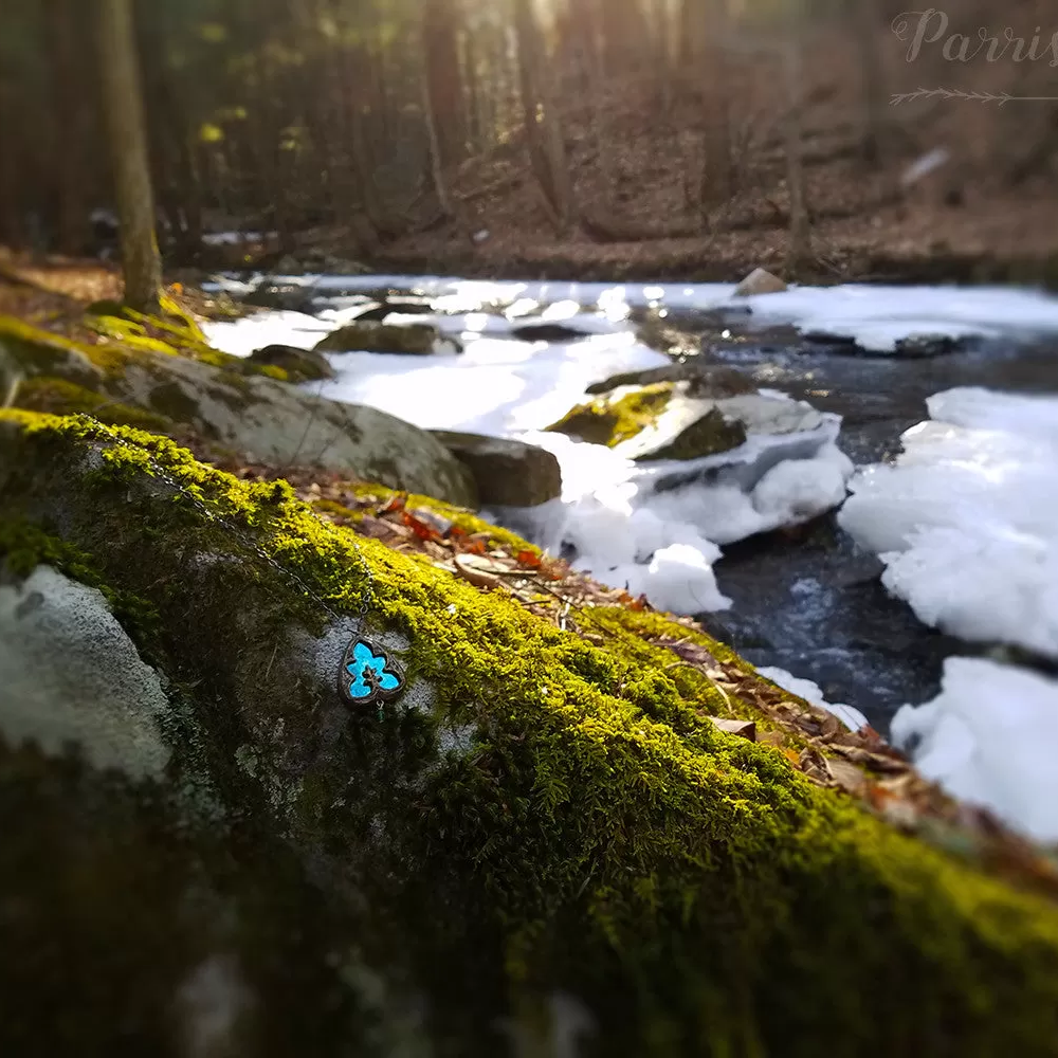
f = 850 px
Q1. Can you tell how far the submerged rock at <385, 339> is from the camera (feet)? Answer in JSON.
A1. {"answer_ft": 13.1}

